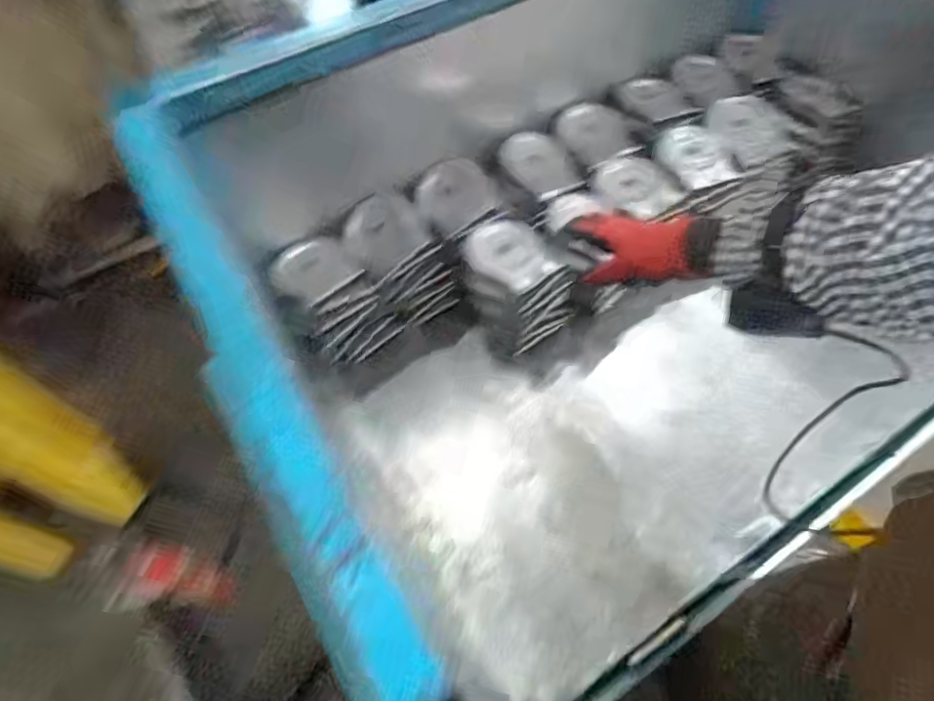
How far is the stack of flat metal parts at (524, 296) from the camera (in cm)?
80.3
